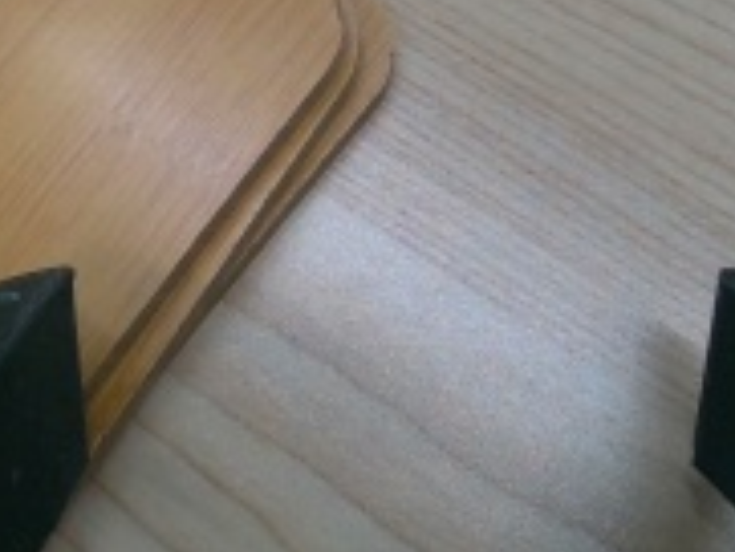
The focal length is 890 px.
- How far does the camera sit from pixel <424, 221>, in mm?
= 117
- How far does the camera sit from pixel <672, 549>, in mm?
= 104
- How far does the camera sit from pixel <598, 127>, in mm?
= 121
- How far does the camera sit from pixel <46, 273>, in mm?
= 85
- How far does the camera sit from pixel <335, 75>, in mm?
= 117
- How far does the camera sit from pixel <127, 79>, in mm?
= 117
